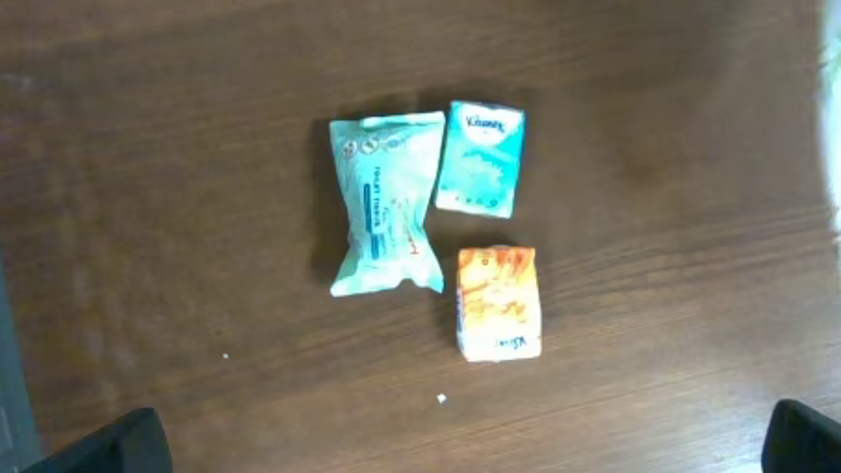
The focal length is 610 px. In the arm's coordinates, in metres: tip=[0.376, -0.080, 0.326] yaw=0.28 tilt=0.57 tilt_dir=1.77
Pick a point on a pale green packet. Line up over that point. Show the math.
Pale green packet: at (385, 147)
Going straight down, the gripper lands at: (444, 325)
Error right in the image ≈ -0.041 m
Error up in the image ≈ 0.117 m
Image right, in the arm's axes = (cos(yaw), sin(yaw)) = (cos(0.28), sin(0.28)) = (0.961, 0.276)
Image up, in the arm's axes = (-sin(yaw), cos(yaw)) = (-0.276, 0.961)
Move = error right * image right + error up * image up = -0.041 * (0.961, 0.276) + 0.117 * (-0.276, 0.961) = (-0.072, 0.101) m
Goal = tip + move = (0.376, -0.080) + (-0.072, 0.101) = (0.304, 0.021) m
Length of the move = sqrt((-0.072)^2 + 0.101^2) = 0.124 m
Lined up before the move (within 0.02 m)? 0.124 >= 0.02, so no
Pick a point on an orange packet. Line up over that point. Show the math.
Orange packet: at (496, 269)
Going straight down, the gripper lands at: (444, 325)
Error right in the image ≈ 0.034 m
Error up in the image ≈ 0.039 m
Image right, in the arm's axes = (cos(yaw), sin(yaw)) = (cos(0.28), sin(0.28)) = (0.961, 0.276)
Image up, in the arm's axes = (-sin(yaw), cos(yaw)) = (-0.276, 0.961)
Move = error right * image right + error up * image up = 0.034 * (0.961, 0.276) + 0.039 * (-0.276, 0.961) = (0.022, 0.047) m
Goal = tip + move = (0.376, -0.080) + (0.022, 0.047) = (0.398, -0.033) m
Length of the move = sqrt(0.022^2 + 0.047^2) = 0.052 m
Lined up before the move (within 0.02 m)? 0.052 >= 0.02, so no
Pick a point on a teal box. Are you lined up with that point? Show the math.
Teal box: at (483, 143)
Going straight down, the gripper lands at: (444, 325)
Error right in the image ≈ 0.024 m
Error up in the image ≈ 0.124 m
Image right, in the arm's axes = (cos(yaw), sin(yaw)) = (cos(0.28), sin(0.28)) = (0.961, 0.276)
Image up, in the arm's axes = (-sin(yaw), cos(yaw)) = (-0.276, 0.961)
Move = error right * image right + error up * image up = 0.024 * (0.961, 0.276) + 0.124 * (-0.276, 0.961) = (-0.011, 0.126) m
Goal = tip + move = (0.376, -0.080) + (-0.011, 0.126) = (0.365, 0.046) m
Length of the move = sqrt((-0.011)^2 + 0.126^2) = 0.126 m
Lined up (within 0.02 m)? 0.126 >= 0.02, so no
